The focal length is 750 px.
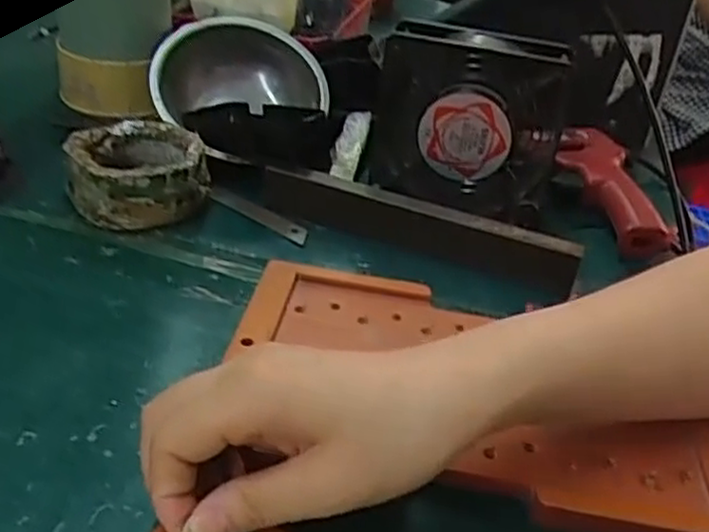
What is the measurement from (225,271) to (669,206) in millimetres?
363

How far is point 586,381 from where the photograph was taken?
0.967 feet

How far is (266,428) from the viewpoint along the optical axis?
0.827 ft

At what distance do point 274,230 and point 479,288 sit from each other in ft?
0.442

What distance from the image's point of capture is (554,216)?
20.76 inches

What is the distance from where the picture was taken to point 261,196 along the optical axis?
50.2cm

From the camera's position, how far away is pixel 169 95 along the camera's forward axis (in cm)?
53.5

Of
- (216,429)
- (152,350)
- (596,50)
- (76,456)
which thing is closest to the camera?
(216,429)

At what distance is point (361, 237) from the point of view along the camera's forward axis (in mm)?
481

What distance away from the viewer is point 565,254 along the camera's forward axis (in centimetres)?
44.5

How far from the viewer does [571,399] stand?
29.5 centimetres

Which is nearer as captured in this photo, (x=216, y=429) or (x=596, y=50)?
(x=216, y=429)

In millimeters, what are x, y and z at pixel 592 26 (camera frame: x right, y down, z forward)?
(191, -193, 602)

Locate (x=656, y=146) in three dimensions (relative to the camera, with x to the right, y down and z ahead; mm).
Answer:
(246, -97, 611)

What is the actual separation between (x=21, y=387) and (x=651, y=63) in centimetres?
51.8

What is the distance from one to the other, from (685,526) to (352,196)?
26.7 centimetres

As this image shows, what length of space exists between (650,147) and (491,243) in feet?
0.796

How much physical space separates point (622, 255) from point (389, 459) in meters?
0.302

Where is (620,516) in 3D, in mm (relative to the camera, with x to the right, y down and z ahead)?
(107, 101, 303)

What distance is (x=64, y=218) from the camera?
1.519 feet

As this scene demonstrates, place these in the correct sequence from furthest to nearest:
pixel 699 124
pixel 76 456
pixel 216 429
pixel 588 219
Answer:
pixel 699 124, pixel 588 219, pixel 76 456, pixel 216 429

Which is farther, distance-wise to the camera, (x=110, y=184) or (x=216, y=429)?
(x=110, y=184)

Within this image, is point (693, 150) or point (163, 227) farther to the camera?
point (693, 150)
